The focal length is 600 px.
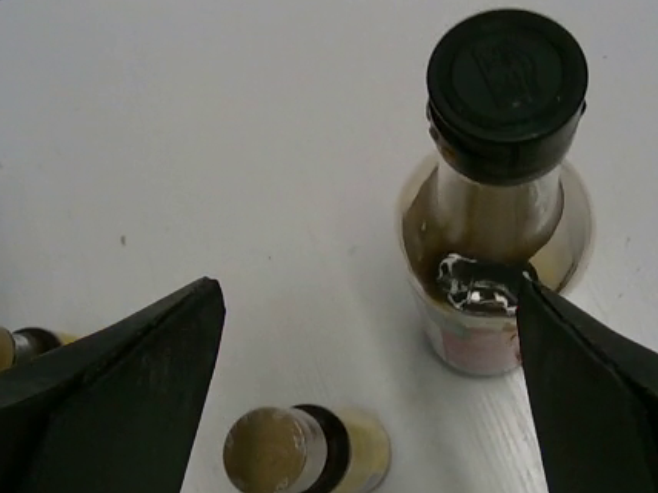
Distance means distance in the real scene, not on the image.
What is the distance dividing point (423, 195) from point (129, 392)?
11.7 centimetres

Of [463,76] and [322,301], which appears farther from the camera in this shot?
[322,301]

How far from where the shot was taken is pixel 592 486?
0.092 metres

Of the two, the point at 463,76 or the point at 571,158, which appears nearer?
the point at 463,76

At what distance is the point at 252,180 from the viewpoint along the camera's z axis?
1.329ft

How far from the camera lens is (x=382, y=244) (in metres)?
0.370

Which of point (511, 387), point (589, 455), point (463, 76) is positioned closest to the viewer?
point (589, 455)

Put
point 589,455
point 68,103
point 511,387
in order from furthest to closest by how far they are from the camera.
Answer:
point 68,103 > point 511,387 > point 589,455

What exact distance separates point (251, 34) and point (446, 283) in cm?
32.3

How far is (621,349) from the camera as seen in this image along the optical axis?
96mm

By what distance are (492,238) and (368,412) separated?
20.5 cm

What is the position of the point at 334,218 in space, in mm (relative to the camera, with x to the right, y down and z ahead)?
(4, -18, 383)

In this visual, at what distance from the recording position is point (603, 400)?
0.087 m

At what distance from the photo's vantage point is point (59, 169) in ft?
1.450

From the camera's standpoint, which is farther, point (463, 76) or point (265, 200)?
point (265, 200)

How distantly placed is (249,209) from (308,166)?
47mm

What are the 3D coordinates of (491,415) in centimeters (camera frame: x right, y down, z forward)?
(8.9, 9.3, 32.4)

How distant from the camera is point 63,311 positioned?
40.4 cm

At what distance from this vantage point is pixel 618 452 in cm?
8.1

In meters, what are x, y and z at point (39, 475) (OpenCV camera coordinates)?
(-0.035, 0.028, 0.078)

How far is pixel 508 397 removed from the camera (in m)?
0.325

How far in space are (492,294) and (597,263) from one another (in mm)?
193

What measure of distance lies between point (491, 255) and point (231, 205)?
26.0cm
